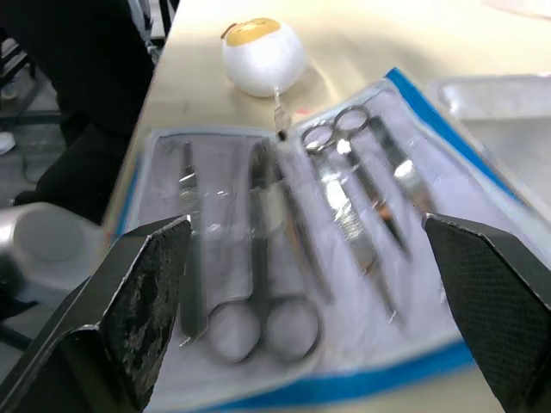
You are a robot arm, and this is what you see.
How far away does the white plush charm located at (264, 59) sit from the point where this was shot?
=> 0.262 meters
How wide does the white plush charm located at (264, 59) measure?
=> 0.068 meters
